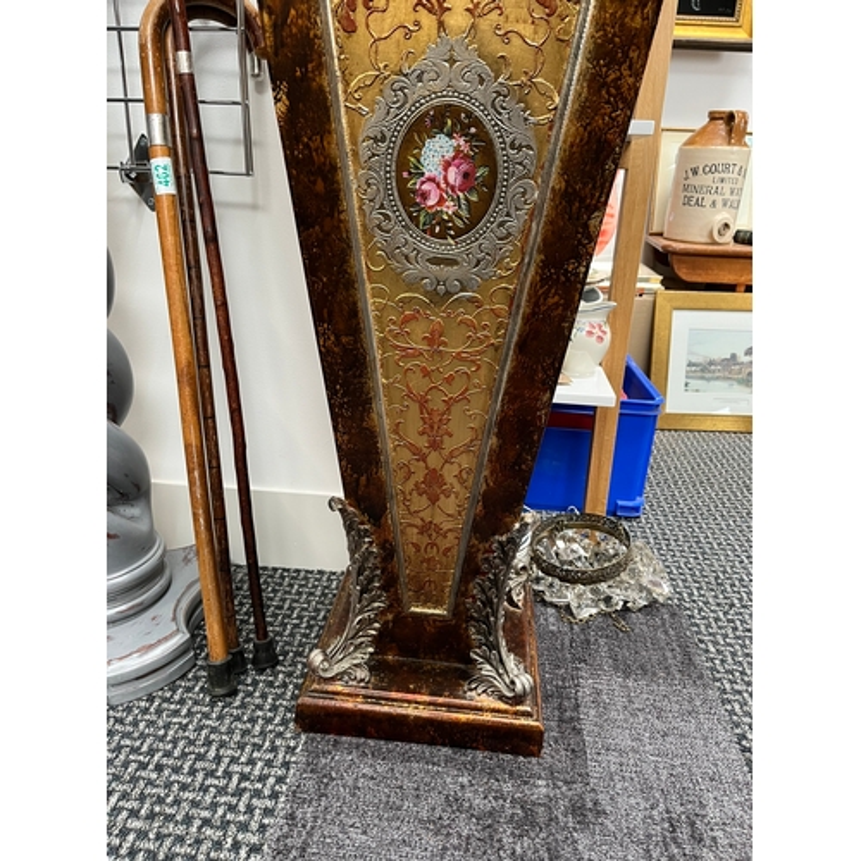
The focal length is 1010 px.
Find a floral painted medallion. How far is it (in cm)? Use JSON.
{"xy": [448, 171], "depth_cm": 112.2}
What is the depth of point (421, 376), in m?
1.203
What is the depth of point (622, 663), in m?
1.445
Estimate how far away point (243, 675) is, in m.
1.416
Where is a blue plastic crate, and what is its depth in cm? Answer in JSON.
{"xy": [577, 446], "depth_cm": 177.5}
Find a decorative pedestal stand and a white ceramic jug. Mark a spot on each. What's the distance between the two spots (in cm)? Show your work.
Decorative pedestal stand: at (138, 557), depth ≈ 143.0 cm
White ceramic jug: at (588, 334), depth ≈ 165.0 cm
Difference in the image plane ≈ 75.0 cm
Depth difference = 165.0 - 143.0 = 22.0 cm
Total distance = sqrt(difference in the image plane^2 + depth difference^2) = sqrt(75.0^2 + 22.0^2) = 78.2 cm
